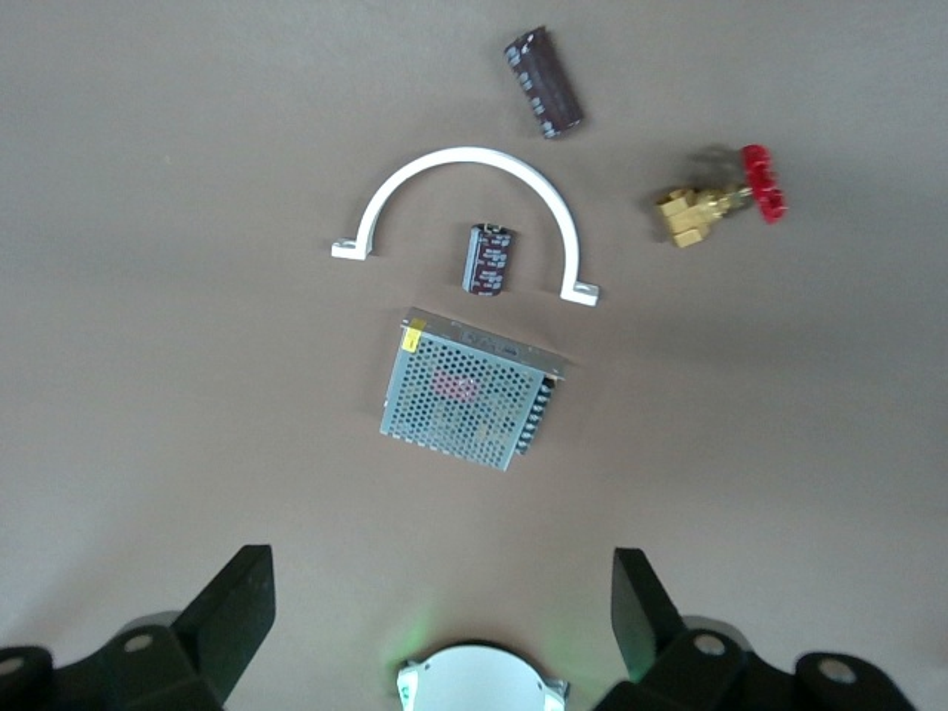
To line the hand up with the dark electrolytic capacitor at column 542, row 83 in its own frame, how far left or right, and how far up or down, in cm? 5.0 cm right, 21.8 cm up
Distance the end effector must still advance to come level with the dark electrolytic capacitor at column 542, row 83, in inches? 8.4 in
